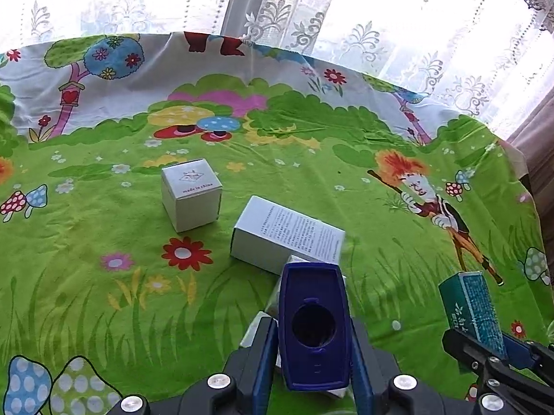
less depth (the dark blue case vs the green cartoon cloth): the dark blue case
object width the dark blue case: 2.6 centimetres
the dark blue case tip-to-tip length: 4.8 centimetres
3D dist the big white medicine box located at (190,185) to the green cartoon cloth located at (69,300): 13.0 centimetres
